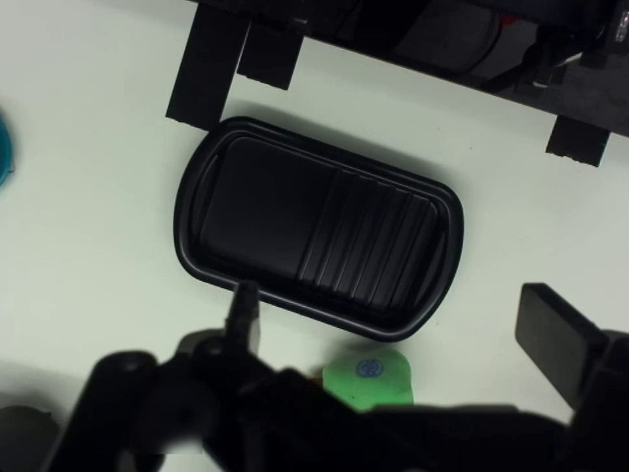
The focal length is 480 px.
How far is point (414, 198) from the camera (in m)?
0.453
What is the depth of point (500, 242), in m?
0.458
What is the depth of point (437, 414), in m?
0.096
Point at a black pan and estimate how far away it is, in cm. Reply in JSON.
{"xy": [259, 216], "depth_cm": 46.4}
